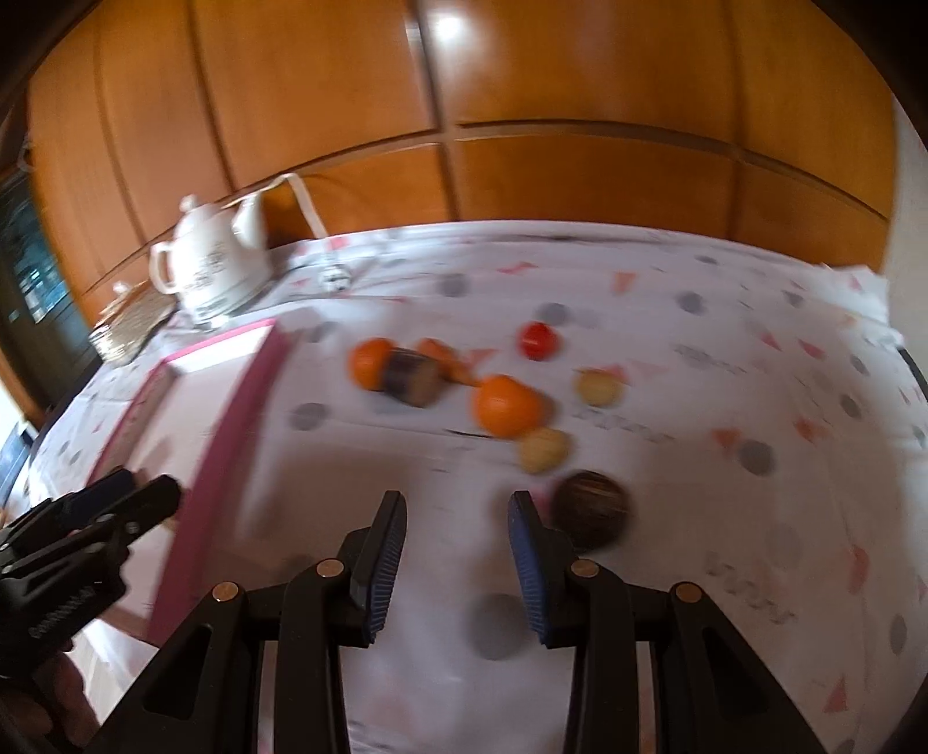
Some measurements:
Q1. Rebuilding this photo as paper cutout layers, should the small red tomato-like fruit near (537, 340) be placed in front of the dark brown round fruit near (591, 508)?
A1. no

Q2. If a background remover erased everything farther away than the nearer of the small red tomato-like fruit near (537, 340) and the dark brown round fruit near (591, 508), would the small red tomato-like fruit near (537, 340) be erased?
A2. yes

